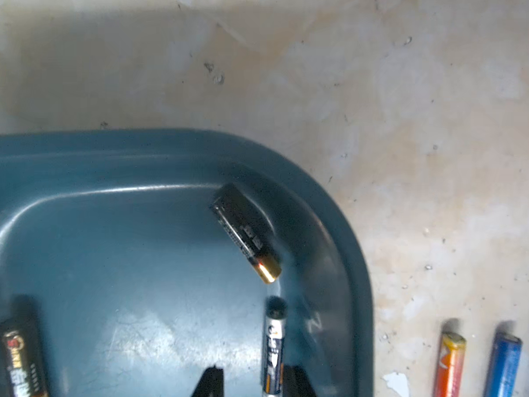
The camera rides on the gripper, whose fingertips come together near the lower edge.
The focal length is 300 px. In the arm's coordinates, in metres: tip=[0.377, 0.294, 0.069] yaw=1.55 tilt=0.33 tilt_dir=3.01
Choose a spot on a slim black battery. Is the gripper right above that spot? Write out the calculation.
Slim black battery: at (273, 353)
Where the gripper would land: (237, 313)
Gap right in the image ≈ 0.017 m
Gap up in the image ≈ -0.020 m
Image right, in the arm's axes = (cos(yaw), sin(yaw)) = (cos(1.55), sin(1.55)) = (0.021, 1.000)
Image up, in the arm's axes = (-sin(yaw), cos(yaw)) = (-1.000, 0.021)
Move = gap right * image right + gap up * image up = 0.017 * (0.021, 1.000) + (-0.020) * (-1.000, 0.021) = (0.020, 0.017) m
Target = tip + move = (0.377, 0.294) + (0.020, 0.017) = (0.397, 0.311) m
Distance to move = sqrt(0.020^2 + 0.017^2) = 0.026 m
Lined up (within 0.02 m)? 0.026 >= 0.02, so no
